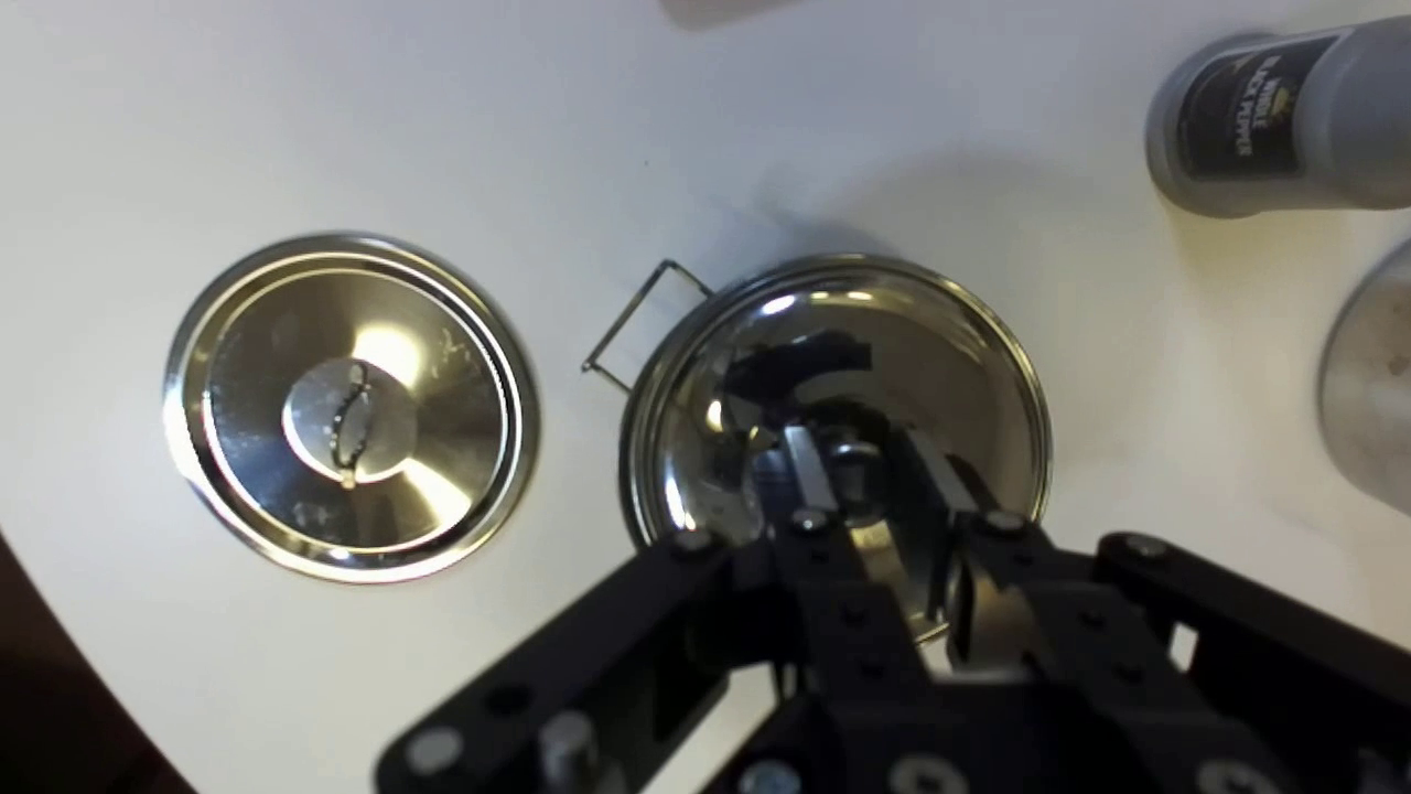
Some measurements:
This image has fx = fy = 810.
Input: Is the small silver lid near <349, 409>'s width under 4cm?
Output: No.
